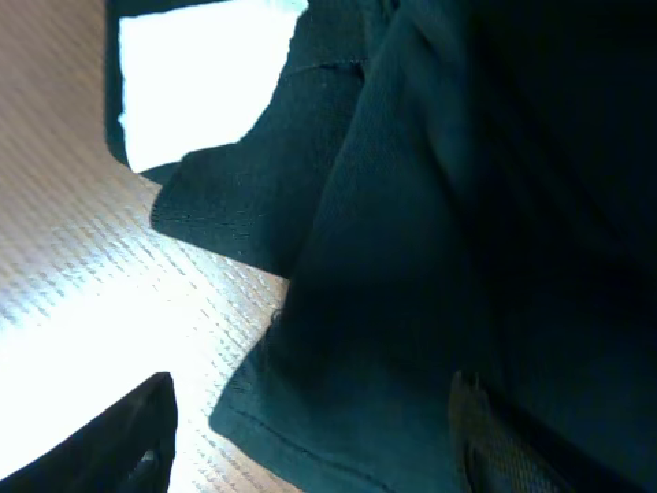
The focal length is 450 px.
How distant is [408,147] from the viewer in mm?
139

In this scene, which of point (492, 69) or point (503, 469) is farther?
point (492, 69)

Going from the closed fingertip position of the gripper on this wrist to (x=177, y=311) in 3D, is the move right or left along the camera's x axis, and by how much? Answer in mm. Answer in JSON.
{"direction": "left", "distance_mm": 47}

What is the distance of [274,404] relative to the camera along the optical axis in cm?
14.6

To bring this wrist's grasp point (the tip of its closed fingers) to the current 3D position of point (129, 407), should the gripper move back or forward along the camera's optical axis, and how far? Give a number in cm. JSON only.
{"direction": "back", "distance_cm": 1.9}

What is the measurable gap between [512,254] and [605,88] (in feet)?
0.204

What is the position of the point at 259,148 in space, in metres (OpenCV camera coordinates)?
(-0.023, -0.032, 0.144)

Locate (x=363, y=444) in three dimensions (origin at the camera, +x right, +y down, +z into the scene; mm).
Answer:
(11, 65, 146)

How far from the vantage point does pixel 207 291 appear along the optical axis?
14.8 cm

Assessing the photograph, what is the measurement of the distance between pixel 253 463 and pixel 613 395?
124 millimetres

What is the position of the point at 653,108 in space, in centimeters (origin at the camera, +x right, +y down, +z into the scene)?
(10.6, -4.5, 14.8)

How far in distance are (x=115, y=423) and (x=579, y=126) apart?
15.6cm

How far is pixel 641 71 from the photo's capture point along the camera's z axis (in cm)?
14.8

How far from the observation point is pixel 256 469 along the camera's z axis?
15.4cm

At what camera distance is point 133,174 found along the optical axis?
143 millimetres

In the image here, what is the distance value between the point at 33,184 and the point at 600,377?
0.197 m

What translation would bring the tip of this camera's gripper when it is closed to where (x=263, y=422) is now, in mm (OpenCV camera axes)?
(-18, 25, 53)

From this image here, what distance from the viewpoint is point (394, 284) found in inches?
5.61

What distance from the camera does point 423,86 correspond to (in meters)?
0.139

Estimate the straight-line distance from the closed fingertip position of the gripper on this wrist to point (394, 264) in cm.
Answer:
6.1

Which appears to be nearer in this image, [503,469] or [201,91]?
[503,469]

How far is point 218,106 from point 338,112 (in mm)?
39

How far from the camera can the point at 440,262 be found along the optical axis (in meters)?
0.143

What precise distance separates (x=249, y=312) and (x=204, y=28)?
0.095 metres
